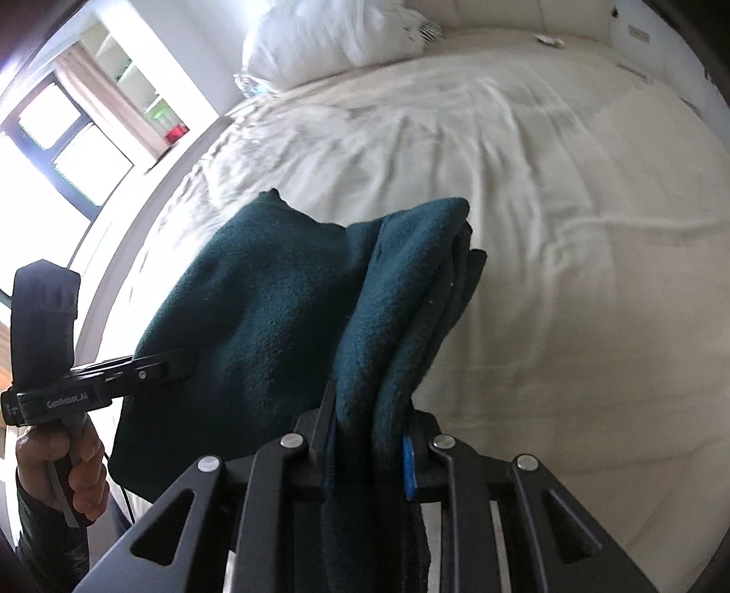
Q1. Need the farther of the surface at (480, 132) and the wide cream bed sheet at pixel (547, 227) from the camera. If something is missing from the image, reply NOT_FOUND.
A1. surface at (480, 132)

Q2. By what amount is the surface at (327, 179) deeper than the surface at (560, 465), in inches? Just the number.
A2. 9.8

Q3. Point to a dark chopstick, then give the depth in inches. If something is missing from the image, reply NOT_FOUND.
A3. NOT_FOUND

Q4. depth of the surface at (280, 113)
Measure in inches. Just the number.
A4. 27.0

